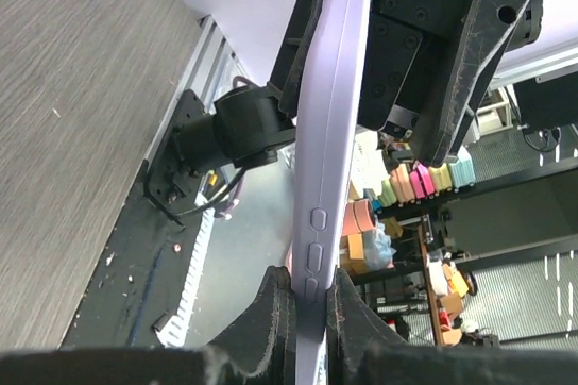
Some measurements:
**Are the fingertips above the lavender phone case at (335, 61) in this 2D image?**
No

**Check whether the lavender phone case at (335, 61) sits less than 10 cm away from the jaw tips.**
Yes

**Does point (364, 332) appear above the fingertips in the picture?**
No

